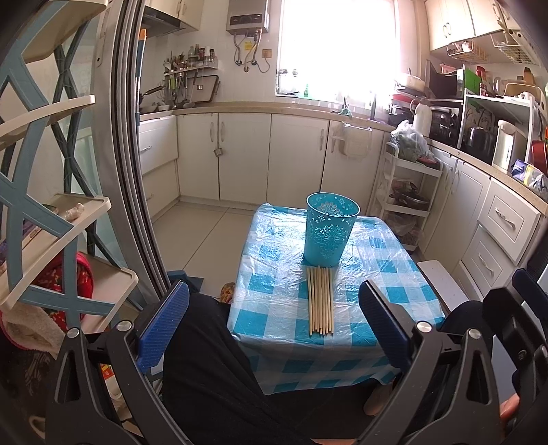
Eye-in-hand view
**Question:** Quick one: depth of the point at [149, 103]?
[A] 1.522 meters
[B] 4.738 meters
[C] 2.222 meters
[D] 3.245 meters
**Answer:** A

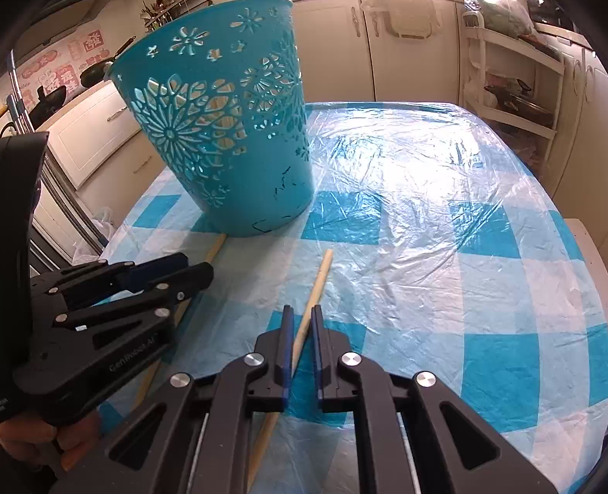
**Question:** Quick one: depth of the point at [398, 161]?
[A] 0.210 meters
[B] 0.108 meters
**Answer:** A

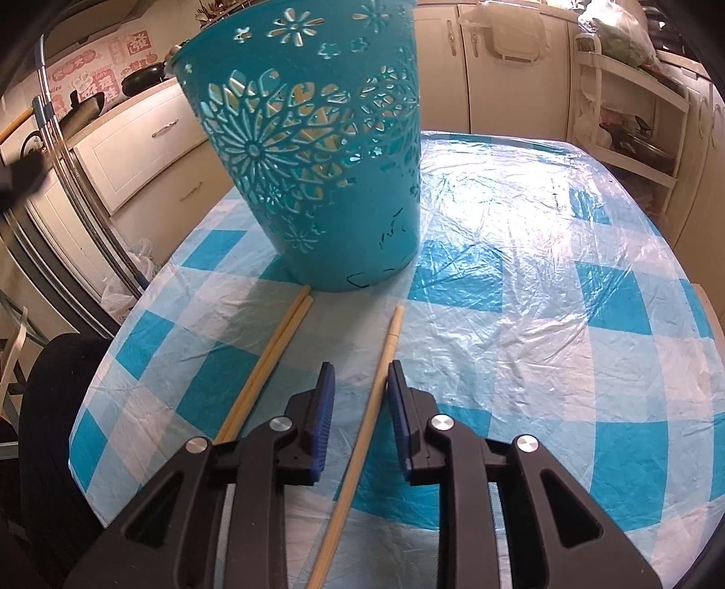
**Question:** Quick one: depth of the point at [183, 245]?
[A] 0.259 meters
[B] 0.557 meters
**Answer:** A

